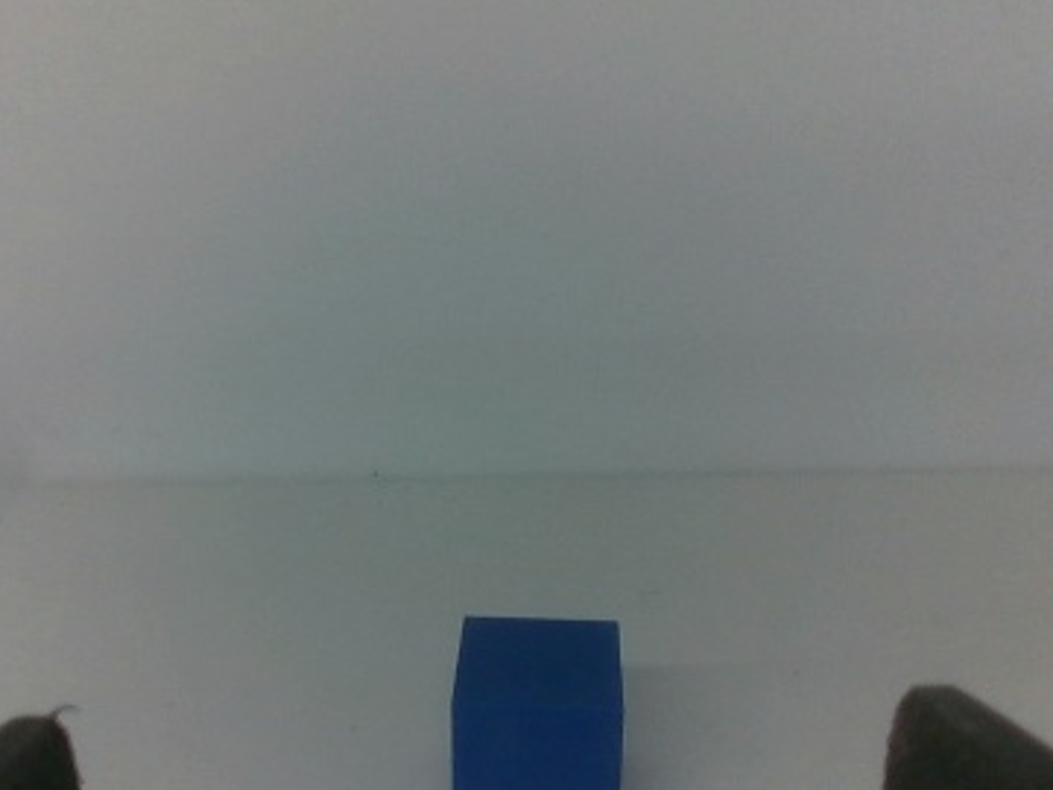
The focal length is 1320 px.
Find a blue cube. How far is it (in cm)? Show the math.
Pixel: (539, 665)
Opposite edges: (454, 732), (621, 732)
Size in the image = 621 − 454 = 167 px
Real size ≈ 4.8 cm
Distance = focal length × real size ÷ size in the image = 1320 × 4.8 ÷ 167 = 37.9 cm
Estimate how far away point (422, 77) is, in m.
0.571
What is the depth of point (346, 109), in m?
0.577
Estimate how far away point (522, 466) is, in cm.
64.6
